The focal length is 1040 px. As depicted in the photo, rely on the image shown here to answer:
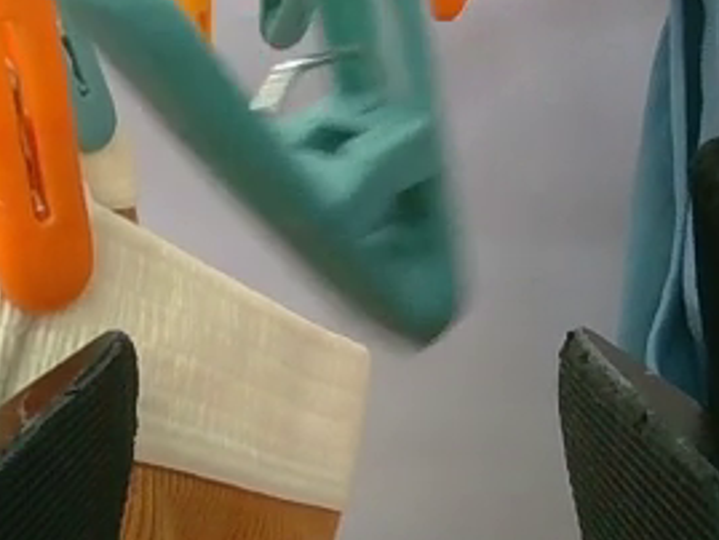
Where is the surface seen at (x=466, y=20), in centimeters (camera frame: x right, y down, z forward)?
(4.3, -10.2, 41.7)

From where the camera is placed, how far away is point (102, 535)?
0.131 meters

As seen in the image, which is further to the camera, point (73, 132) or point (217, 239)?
point (217, 239)

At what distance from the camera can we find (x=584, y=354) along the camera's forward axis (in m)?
0.137

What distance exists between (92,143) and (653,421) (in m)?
0.087

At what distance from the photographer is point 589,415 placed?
13.3 centimetres

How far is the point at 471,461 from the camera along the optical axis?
50.9cm

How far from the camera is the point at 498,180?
44.8 centimetres

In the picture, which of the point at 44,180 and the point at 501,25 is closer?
the point at 44,180

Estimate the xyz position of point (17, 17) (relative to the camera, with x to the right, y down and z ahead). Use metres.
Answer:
(-0.043, -0.032, 0.130)

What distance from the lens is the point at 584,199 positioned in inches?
17.73

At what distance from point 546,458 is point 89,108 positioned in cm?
40.0

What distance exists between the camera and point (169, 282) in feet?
0.561

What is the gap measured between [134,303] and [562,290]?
1.087 feet

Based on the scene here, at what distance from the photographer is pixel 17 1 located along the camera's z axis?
12.9cm

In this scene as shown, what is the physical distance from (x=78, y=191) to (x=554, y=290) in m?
0.351

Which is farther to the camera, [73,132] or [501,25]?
[501,25]

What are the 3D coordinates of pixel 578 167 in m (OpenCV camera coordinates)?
(0.094, -0.044, 0.444)

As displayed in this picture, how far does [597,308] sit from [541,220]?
5.2 cm

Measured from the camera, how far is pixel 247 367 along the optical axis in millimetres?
191

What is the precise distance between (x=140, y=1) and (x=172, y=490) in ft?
0.296
